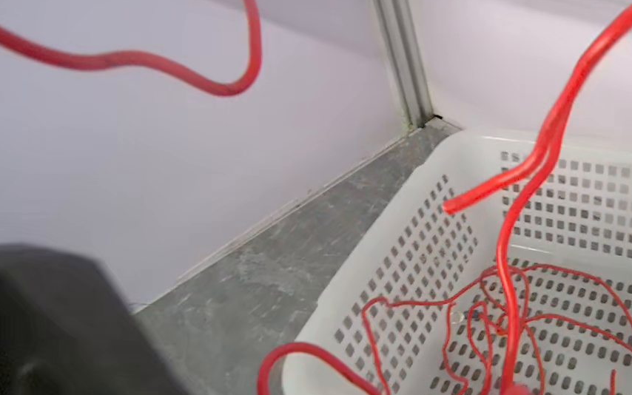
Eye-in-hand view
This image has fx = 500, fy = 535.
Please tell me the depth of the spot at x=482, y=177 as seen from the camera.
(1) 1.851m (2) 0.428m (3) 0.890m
2
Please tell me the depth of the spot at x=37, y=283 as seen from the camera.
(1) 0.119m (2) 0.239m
1
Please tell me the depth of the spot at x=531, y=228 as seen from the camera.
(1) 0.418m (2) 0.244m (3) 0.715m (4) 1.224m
1
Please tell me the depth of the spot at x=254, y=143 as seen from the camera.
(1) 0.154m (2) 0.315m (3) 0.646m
3
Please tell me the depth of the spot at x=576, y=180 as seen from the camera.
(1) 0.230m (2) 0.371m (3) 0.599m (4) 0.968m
2
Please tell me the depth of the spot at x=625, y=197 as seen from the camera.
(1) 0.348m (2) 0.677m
1
